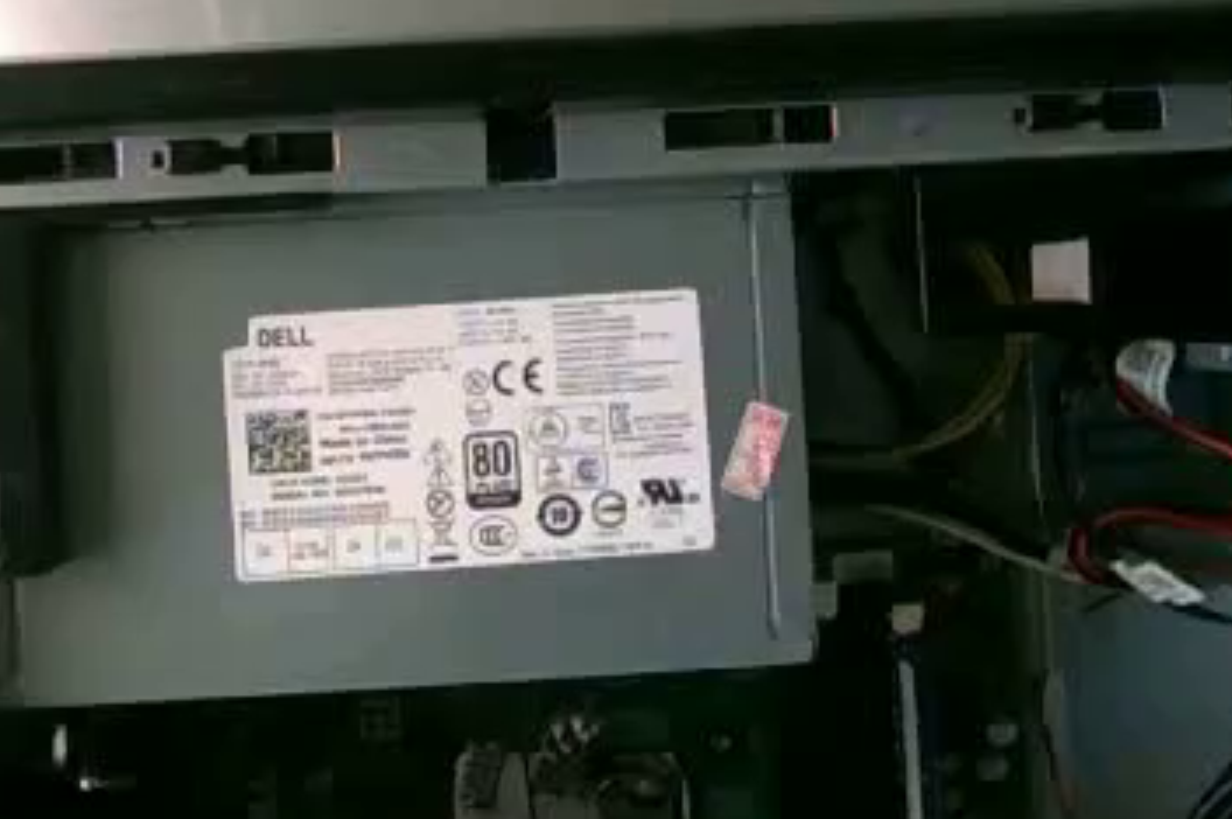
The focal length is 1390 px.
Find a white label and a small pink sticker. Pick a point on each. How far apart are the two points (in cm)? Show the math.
White label: at (488, 432), depth ≈ 22.4 cm
Small pink sticker: at (750, 460), depth ≈ 22.5 cm
Gap in the image plane ≈ 4.3 cm
Depth gap = 22.5 - 22.4 = 0.1 cm
Distance = sqrt(gap in the image plane^2 + depth gap^2) = sqrt(4.3^2 + 0.1^2) = 4.3 cm
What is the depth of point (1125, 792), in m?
0.368
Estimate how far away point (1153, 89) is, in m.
0.219
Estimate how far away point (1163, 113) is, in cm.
22.0
